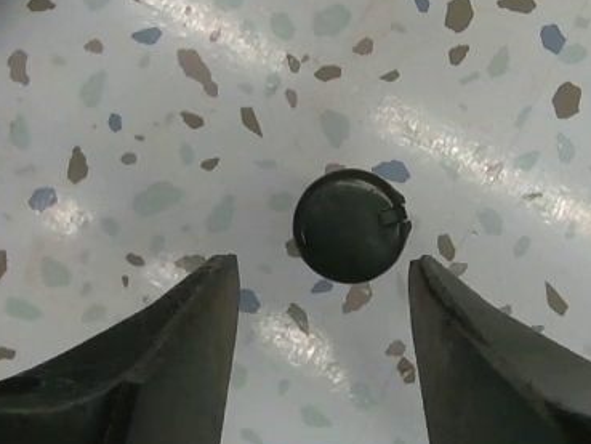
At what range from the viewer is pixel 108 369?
0.083 meters

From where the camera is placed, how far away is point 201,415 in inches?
4.42

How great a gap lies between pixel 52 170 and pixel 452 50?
22.1cm

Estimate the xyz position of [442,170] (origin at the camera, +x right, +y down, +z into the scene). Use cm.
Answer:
(7.6, -2.6, 32.1)

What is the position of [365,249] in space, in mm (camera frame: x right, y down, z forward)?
(24, 9, 218)

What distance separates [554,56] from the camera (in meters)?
0.313

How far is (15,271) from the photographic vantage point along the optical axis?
1.135ft

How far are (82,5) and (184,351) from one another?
0.955 feet

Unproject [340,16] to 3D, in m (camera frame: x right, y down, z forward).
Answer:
(0.023, -0.107, 0.324)

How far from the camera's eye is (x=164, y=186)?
33.6 cm

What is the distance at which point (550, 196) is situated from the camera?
1.036 feet

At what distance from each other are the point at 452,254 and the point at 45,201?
0.217m

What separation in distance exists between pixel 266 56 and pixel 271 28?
0.051 feet

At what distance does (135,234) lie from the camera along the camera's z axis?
0.338 meters

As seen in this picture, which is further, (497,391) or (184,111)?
(184,111)

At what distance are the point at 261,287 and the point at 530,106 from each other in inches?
6.60

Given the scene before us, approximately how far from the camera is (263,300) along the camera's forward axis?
0.333 metres

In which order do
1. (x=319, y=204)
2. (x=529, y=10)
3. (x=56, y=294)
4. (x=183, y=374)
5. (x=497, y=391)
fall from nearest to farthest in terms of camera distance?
(x=497, y=391)
(x=183, y=374)
(x=319, y=204)
(x=529, y=10)
(x=56, y=294)

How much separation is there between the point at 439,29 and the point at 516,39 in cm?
4.0

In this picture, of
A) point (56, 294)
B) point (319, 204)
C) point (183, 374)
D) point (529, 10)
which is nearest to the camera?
point (183, 374)

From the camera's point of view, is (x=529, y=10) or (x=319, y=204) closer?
(x=319, y=204)

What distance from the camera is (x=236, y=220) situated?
33.3cm
